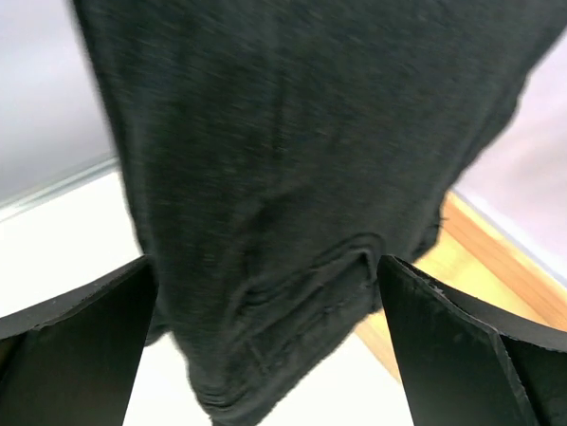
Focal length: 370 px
Could you estimate how far the surface at (499, 296) is from the camera? A rough figure will do.
506 millimeters from the camera.

Is the separation between the surface at (125, 108) and the camera under 120 millimeters? Reply YES or NO.
YES

For this image, determine the depth of the surface at (405, 194). A rough figure will do.
Around 159 millimeters.

The surface at (346, 352) to the surface at (353, 138), how far? A rough figure will do.
Around 373 millimeters, point to point.

Give me the depth of the surface at (353, 138). A rough figure will do.
Close to 114 millimeters.

How long would a straight line from the surface at (125, 108) to the surface at (405, 194) be? A rough figure will do.
approx 120 millimeters

Let me know the depth of the surface at (147, 321). A rough figure will do.
Maybe 136 millimeters.

